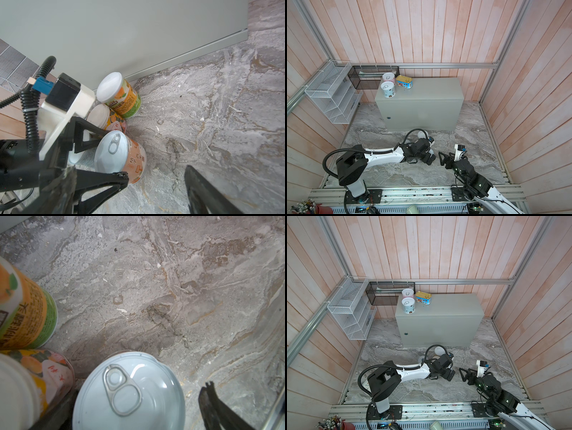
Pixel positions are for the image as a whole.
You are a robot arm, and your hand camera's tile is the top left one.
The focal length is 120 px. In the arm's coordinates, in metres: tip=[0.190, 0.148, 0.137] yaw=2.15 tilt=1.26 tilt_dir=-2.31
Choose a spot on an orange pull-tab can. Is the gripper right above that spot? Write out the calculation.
Orange pull-tab can: at (120, 153)
Going straight down, the gripper lands at: (182, 189)
Gap right in the image ~ -0.063 m
Gap up in the image ~ 0.044 m
Image right, in the arm's axes = (cos(yaw), sin(yaw)) = (cos(2.15), sin(2.15)) = (-0.547, 0.837)
Image up, in the arm's axes = (-sin(yaw), cos(yaw)) = (-0.837, -0.547)
Move = gap right * image right + gap up * image up = -0.063 * (-0.547, 0.837) + 0.044 * (-0.837, -0.547) = (-0.002, -0.077) m
Goal = tip + move = (0.190, 0.148) + (-0.002, -0.077) = (0.188, 0.071) m
Length of the move = sqrt((-0.002)**2 + (-0.077)**2) = 0.077 m
Lined up (within 0.02 m)? 0.077 >= 0.02, so no
